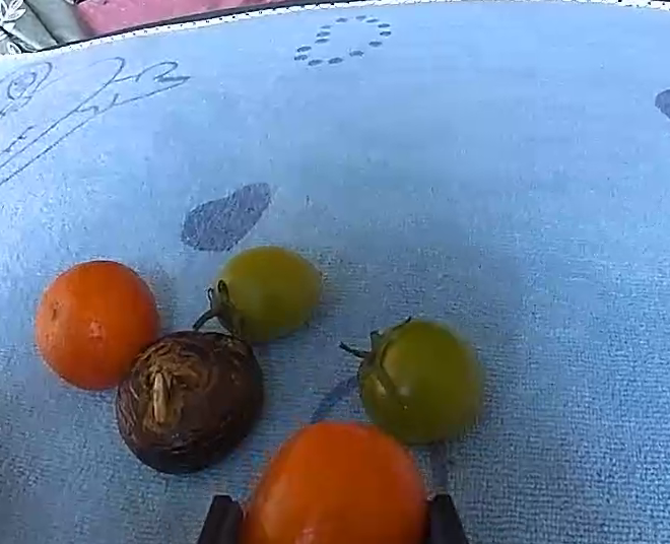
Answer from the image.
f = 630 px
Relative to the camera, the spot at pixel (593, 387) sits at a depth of 15.4 cm.
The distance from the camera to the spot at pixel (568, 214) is 20.4 cm.
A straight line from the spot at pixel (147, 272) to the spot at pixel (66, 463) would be 7.6 cm long.
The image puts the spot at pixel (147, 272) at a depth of 21.5 cm.
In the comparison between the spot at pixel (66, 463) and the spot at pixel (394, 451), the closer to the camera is the spot at pixel (394, 451).
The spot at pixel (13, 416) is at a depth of 17.8 cm.
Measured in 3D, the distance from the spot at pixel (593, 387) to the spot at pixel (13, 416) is 17.5 cm.
